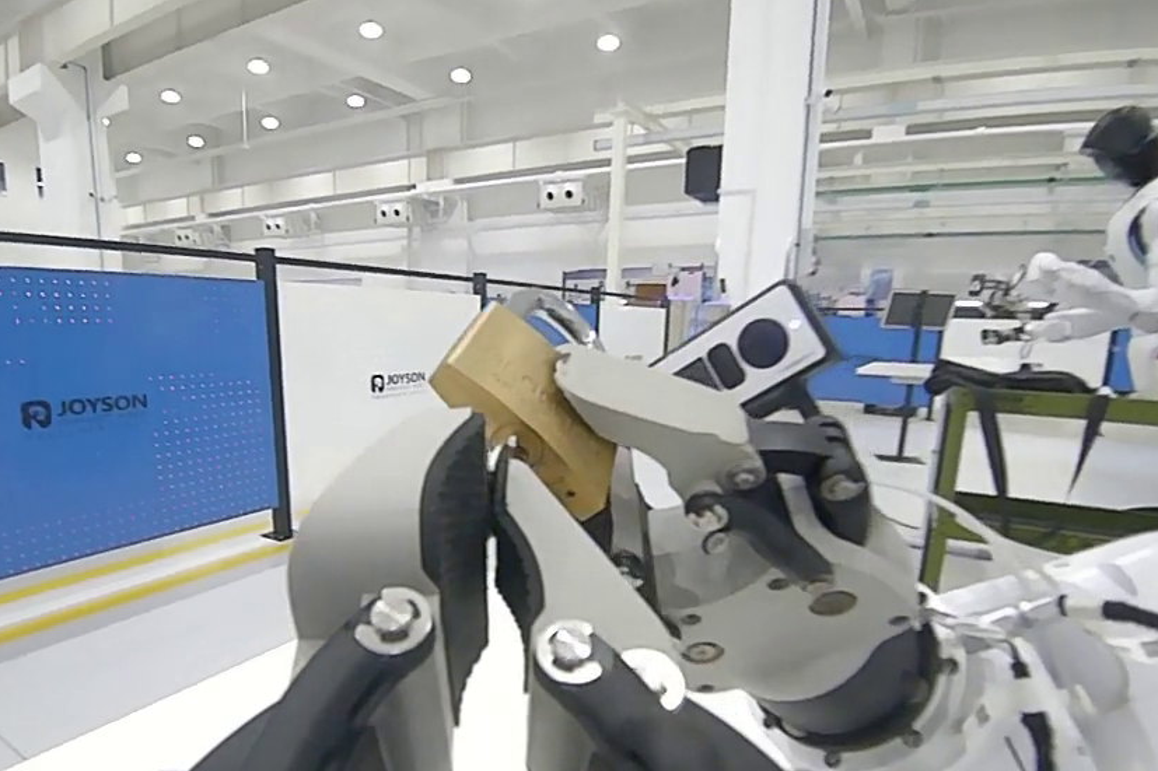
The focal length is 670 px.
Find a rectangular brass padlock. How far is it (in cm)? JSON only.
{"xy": [520, 405], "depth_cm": 14.0}
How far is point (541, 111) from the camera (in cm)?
611.5
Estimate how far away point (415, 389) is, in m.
3.432
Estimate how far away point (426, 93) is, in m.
6.246
